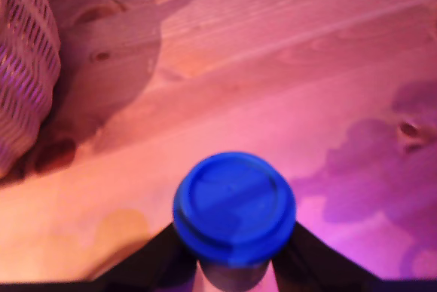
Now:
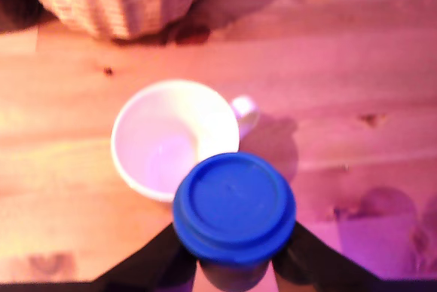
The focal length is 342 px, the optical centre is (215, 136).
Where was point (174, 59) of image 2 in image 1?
[37, 196]
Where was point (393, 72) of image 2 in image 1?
[292, 145]
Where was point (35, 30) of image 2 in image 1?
out of view
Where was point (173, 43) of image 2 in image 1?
[33, 173]
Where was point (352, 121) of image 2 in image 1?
hidden
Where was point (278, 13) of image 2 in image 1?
[153, 101]
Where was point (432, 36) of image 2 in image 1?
[326, 88]
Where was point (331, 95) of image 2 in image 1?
hidden
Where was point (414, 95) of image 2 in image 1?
[319, 168]
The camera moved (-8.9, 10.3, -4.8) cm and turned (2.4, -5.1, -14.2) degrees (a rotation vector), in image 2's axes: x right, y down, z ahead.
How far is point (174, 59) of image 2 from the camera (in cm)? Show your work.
Same point in image 1: (37, 196)
Lens distortion: small
Without the rotation = (37, 196) rotated by (-2.4, 5.1, 14.2) degrees = (62, 168)
Shift in x = 62 - 174 = -112 px
Pixels from centre = 62 - 215 = -153 px
Depth = (focal length * move right - pixels from centre * move ahead) / shift = (342 * (-8.9) - (-153) * (-4.8)) / (-112) = (-3043.8 - 734.4) / (-112) = -3778.2 / (-112) = 33.7 cm
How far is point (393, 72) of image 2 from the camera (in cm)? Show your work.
Same point in image 1: (292, 145)
Lens distortion: small
Without the rotation = (292, 145) rotated by (-2.4, 5.1, 14.2) degrees = (318, 183)
Shift in y = 183 - 72 = 111 px
Pixels from centre = 183 - 136 = 47 px
Depth = (focal length * move down - pixels from centre * move ahead) / shift = (342 * 10.3 - 47 * (-4.8)) / 111 = (3522.6 - (-225.6)) / 111 = 3748.2 / 111 = 33.8 cm
